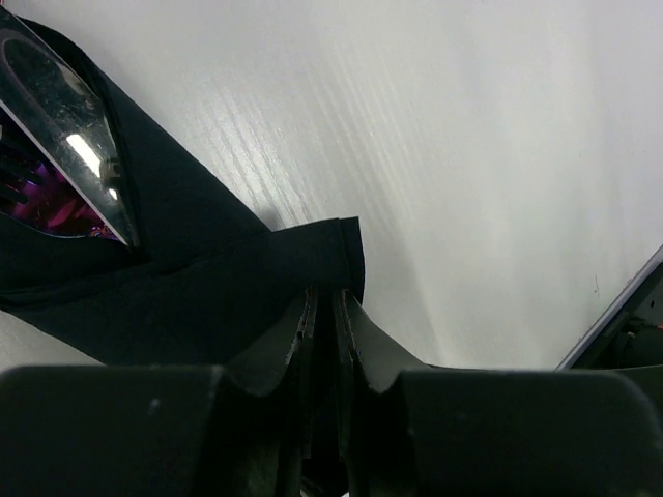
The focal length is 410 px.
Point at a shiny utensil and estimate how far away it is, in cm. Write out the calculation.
Location: (49, 103)
Edges: (41, 150), (99, 99)
Apparent size = √((99 − 41)² + (150 − 99)²) = 77 px
Physical size ≈ 2.1 cm
Distance = focal length × physical size ÷ apparent size = 410 × 2.1 ÷ 77 = 11.2 cm
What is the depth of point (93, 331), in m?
0.12
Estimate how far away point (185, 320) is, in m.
0.14
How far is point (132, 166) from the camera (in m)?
0.12
